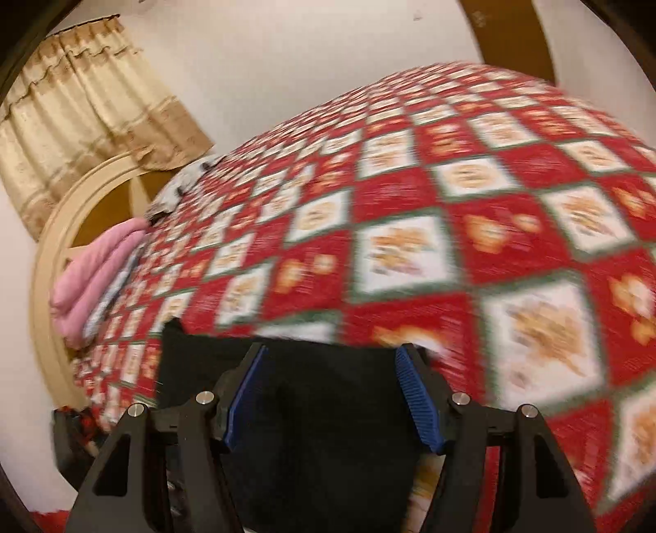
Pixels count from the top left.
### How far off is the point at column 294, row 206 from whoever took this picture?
Close to 14.5 in.

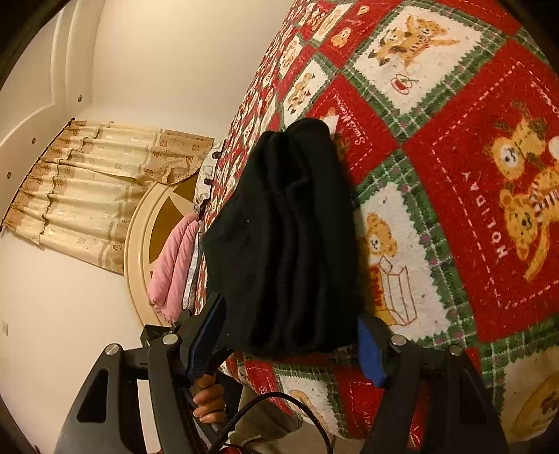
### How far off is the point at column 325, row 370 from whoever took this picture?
Close to 4.8 in.

